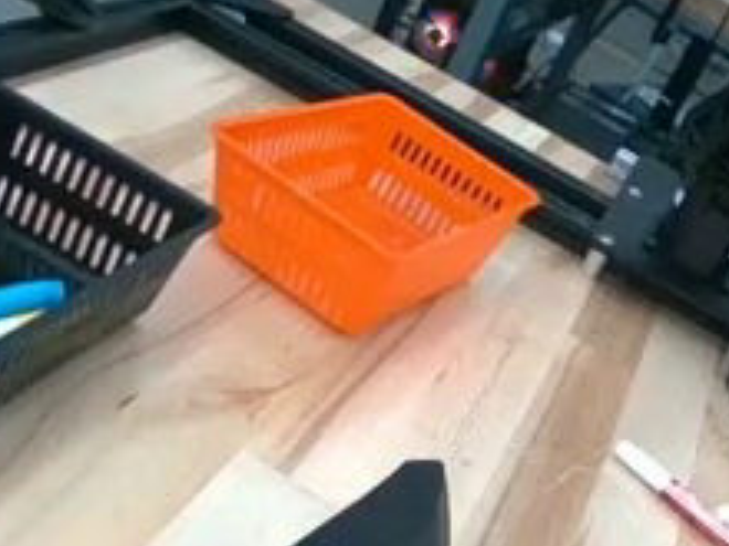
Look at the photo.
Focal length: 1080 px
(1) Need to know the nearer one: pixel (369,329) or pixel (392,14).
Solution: Pixel (369,329)
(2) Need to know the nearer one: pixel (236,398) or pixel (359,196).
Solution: Pixel (236,398)
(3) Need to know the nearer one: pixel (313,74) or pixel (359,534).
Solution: Pixel (359,534)
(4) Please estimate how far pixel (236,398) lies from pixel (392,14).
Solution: 2.266 m
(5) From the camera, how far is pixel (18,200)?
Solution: 0.469 m
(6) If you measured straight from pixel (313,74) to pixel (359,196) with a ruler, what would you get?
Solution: 0.138 m
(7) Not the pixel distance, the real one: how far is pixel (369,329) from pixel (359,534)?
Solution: 0.423 m
